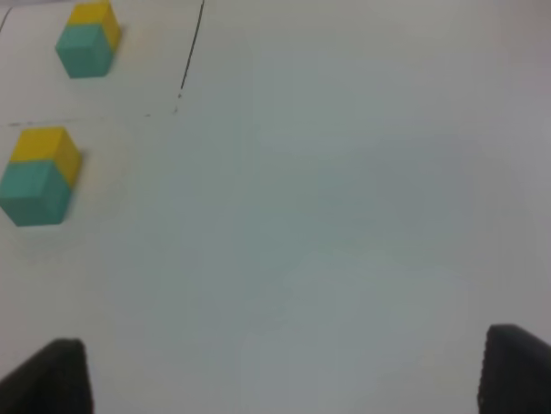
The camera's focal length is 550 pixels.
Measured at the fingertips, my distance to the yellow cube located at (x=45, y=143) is 41.3 centimetres.
